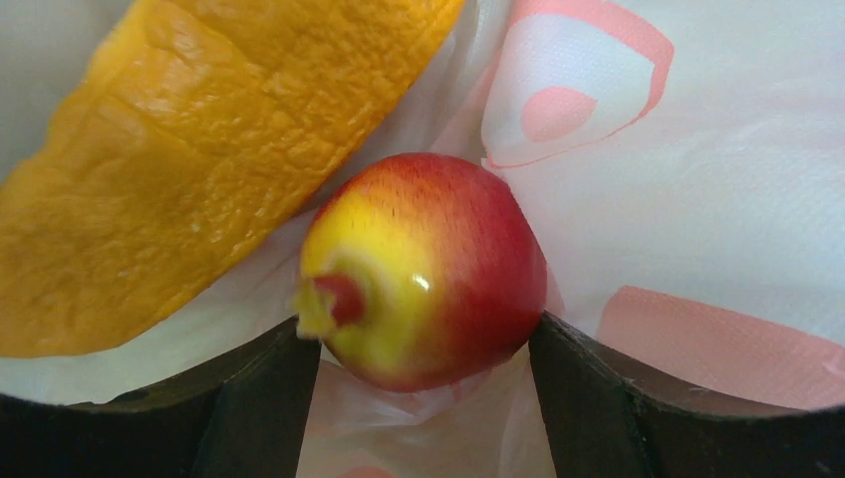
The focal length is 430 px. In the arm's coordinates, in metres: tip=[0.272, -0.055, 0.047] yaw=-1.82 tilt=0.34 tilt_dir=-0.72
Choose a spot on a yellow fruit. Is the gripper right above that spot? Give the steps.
Yellow fruit: at (233, 95)
Spot straight below the gripper: (425, 321)
Gap right in the image ≈ -0.046 m
Gap up in the image ≈ 0.076 m
Image right, in the arm's axes = (cos(yaw), sin(yaw)) = (cos(-1.82), sin(-1.82)) = (-0.247, -0.969)
Image up, in the arm's axes = (-sin(yaw), cos(yaw)) = (0.969, -0.247)
Move = gap right * image right + gap up * image up = -0.046 * (-0.247, -0.969) + 0.076 * (0.969, -0.247) = (0.085, 0.026) m
Goal = tip + move = (0.272, -0.055) + (0.085, 0.026) = (0.357, -0.029) m
Distance to move = sqrt(0.085^2 + 0.026^2) = 0.089 m
Lined up (within 0.02 m)? 0.089 >= 0.02, so no
